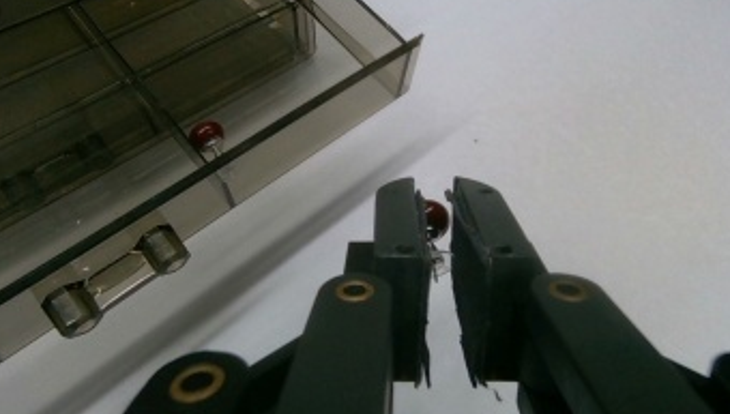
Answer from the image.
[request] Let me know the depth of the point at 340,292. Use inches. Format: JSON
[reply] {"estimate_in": 2.9}
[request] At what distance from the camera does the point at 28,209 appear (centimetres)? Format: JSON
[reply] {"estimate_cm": 17.7}
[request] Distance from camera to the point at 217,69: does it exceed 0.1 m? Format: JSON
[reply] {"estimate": true}
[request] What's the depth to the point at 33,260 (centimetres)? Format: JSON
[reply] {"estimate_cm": 17.4}
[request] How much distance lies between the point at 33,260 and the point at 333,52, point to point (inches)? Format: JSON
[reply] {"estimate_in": 6.0}
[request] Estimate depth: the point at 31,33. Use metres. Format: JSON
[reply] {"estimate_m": 0.134}
